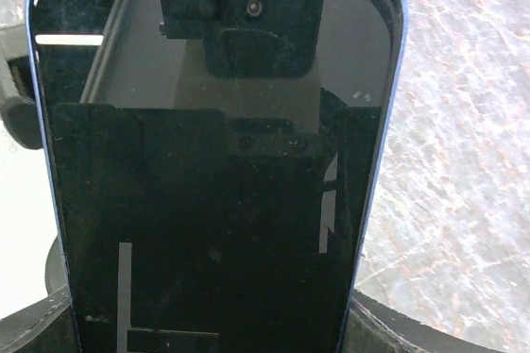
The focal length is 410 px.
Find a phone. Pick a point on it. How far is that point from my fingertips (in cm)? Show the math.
Where the fingertips would meet: at (208, 274), depth ~ 15.0 cm
Phone: at (215, 99), depth ~ 8.1 cm
Forward = object depth - fingertip depth = 8.1 - 15.0 = -6.9 cm
Right of the fingertips ~ 0.2 cm
Down from the fingertips ~ -4.2 cm
Straight-line distance = sqrt(forward**2 + right**2 + down**2) = sqrt((-6.9)**2 + 0.2**2 + (-4.2)**2) = 8.1 cm
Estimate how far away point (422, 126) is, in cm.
43.5
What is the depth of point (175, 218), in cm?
9.2
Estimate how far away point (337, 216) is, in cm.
9.1
